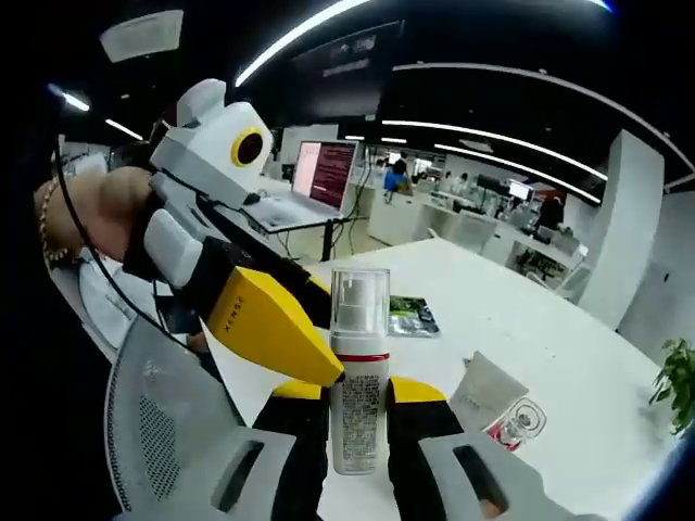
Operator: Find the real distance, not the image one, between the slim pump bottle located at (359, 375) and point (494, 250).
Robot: 246.1 cm
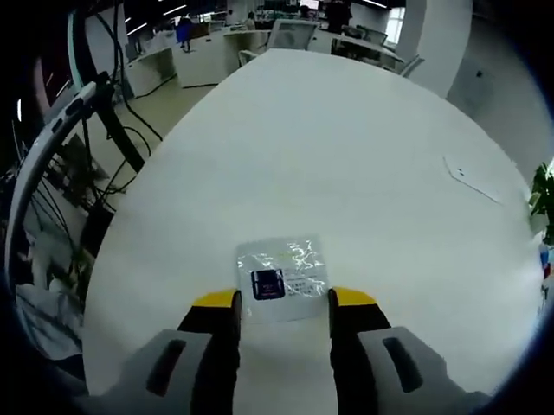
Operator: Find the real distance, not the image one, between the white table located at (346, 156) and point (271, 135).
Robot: 9.6 cm
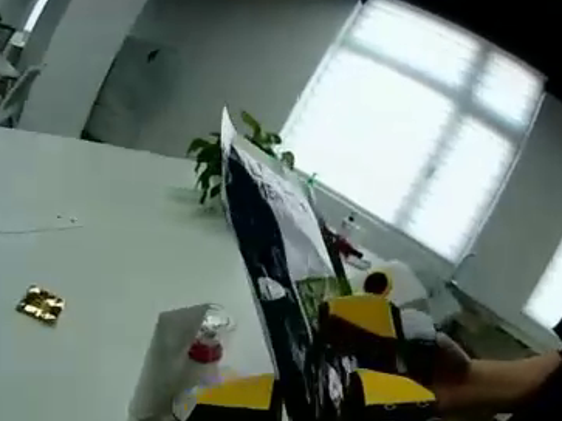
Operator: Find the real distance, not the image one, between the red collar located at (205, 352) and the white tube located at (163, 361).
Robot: 5.3 cm
